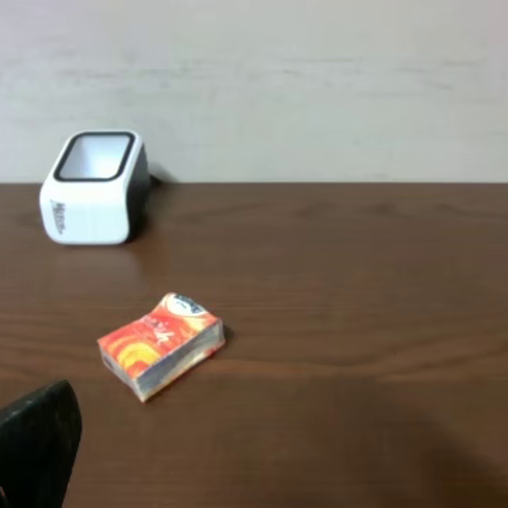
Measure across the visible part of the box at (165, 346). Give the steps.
Real span: about 4.7 cm
Endpoints: (144, 316), (183, 371)
Apparent span = sqrt((183 - 144)^2 + (371 - 316)^2) = 67 px
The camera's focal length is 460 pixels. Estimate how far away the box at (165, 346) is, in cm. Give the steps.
Distance from the camera = focal length * real span / apparent span = 460 * 4.7 / 67 = 32.3 cm
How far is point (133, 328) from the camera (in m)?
0.313
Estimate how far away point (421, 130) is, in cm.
56.3
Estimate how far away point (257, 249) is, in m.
0.458
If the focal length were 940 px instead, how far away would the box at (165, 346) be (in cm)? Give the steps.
Distance from the camera = focal length * real span / apparent span = 940 * 4.7 / 67 = 65.9 cm
